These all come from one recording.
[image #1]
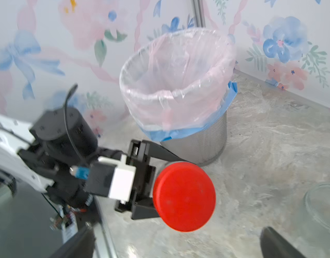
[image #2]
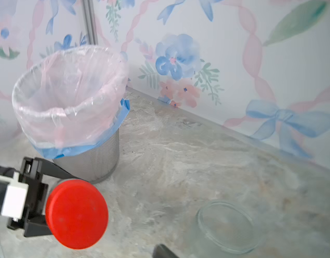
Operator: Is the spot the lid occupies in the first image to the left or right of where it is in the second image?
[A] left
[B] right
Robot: [B] right
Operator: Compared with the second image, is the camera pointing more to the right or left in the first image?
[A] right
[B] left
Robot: [B] left
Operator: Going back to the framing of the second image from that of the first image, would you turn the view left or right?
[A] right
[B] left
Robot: [A] right
